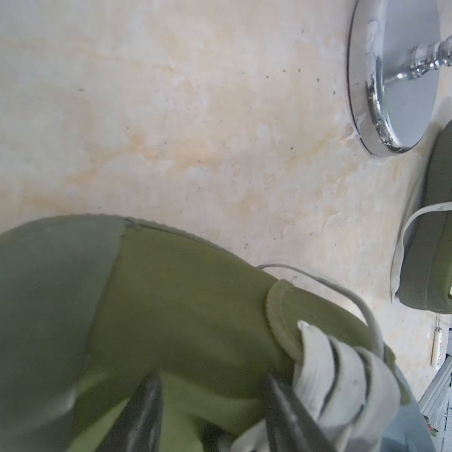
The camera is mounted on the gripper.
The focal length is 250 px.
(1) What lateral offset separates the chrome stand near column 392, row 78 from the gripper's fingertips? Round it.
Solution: That's 16 centimeters to the right.
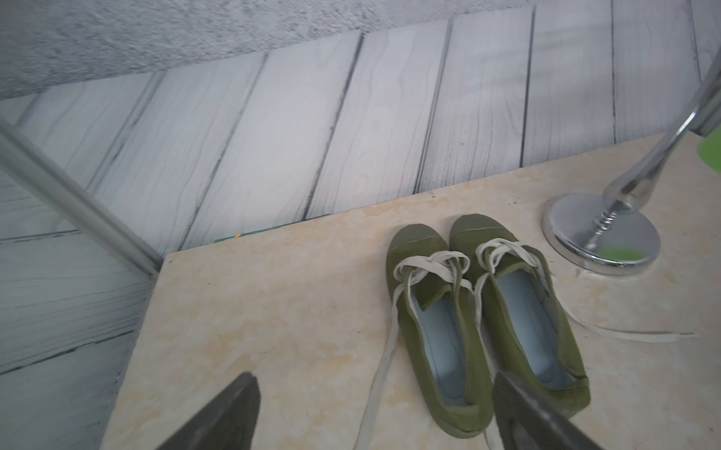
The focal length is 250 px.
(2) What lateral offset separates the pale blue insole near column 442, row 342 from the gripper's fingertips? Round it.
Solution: That's 8 centimeters to the right.
